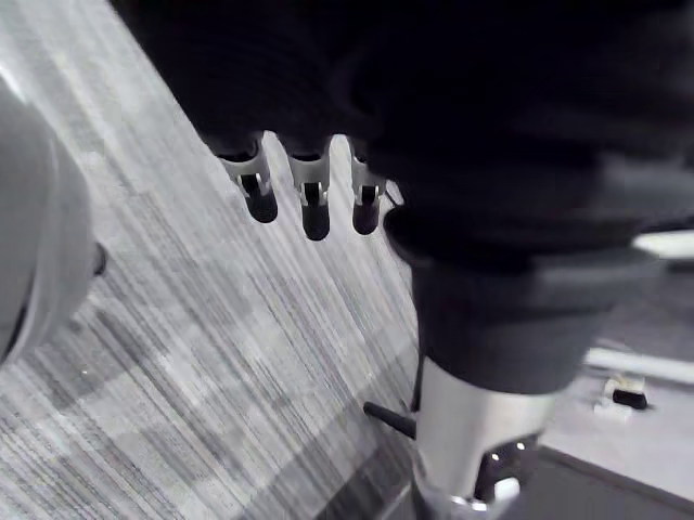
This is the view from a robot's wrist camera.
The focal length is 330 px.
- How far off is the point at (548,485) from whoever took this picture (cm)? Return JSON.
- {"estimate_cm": 42.2}
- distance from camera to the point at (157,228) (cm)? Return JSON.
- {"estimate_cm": 52.0}
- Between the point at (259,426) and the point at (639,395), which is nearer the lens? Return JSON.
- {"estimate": "point at (259,426)"}
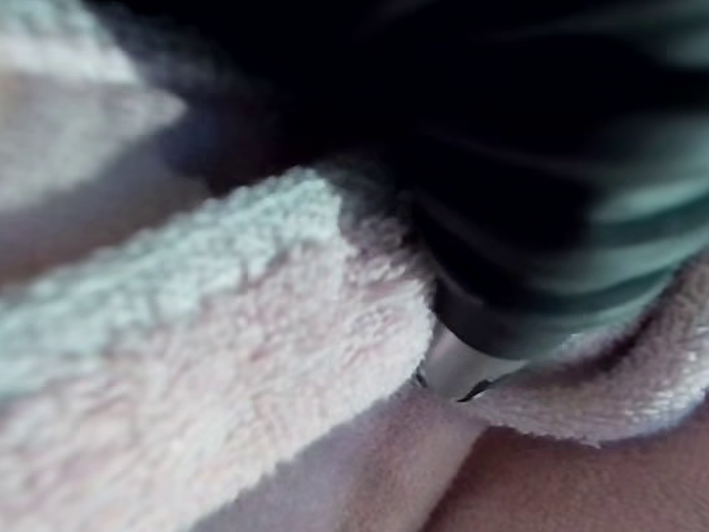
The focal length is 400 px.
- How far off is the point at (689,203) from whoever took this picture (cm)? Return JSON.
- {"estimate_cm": 6.6}
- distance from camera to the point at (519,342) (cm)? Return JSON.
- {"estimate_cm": 7.2}
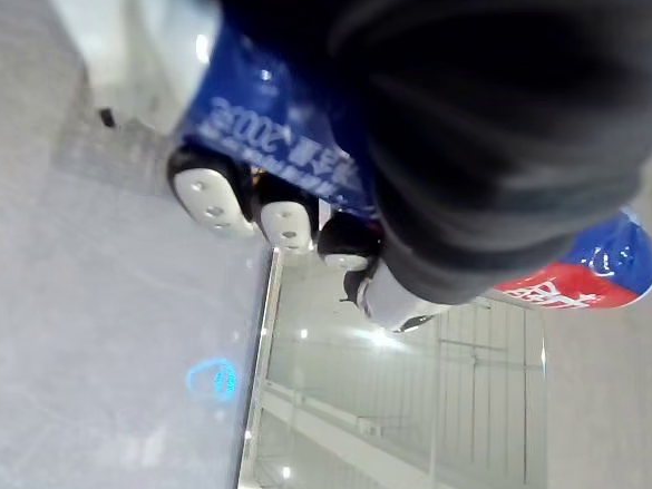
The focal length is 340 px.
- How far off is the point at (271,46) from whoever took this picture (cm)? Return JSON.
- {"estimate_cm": 7.3}
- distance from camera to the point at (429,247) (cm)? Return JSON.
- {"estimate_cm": 8.4}
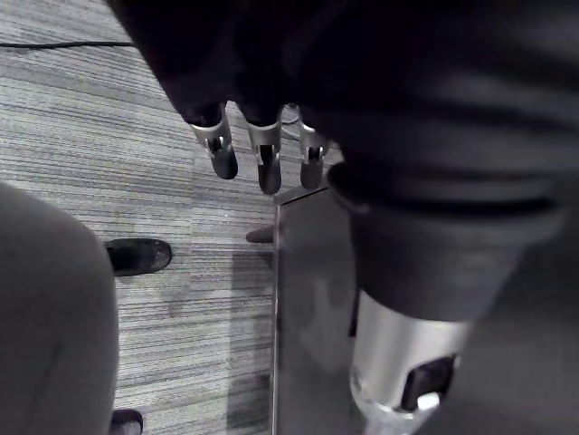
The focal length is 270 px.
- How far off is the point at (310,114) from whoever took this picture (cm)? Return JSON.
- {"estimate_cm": 8.5}
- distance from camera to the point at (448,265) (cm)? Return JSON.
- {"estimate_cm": 6.8}
